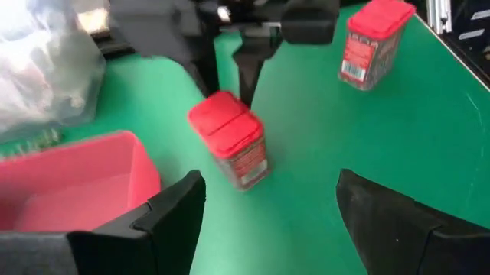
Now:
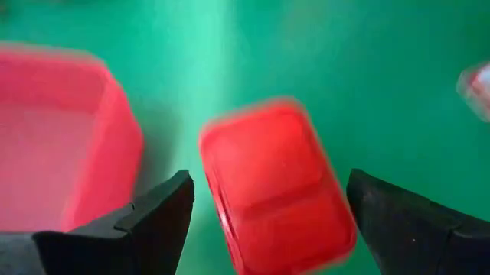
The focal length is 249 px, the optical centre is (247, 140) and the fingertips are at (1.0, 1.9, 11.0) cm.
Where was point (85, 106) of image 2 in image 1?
[122, 168]
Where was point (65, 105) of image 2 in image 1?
[110, 174]
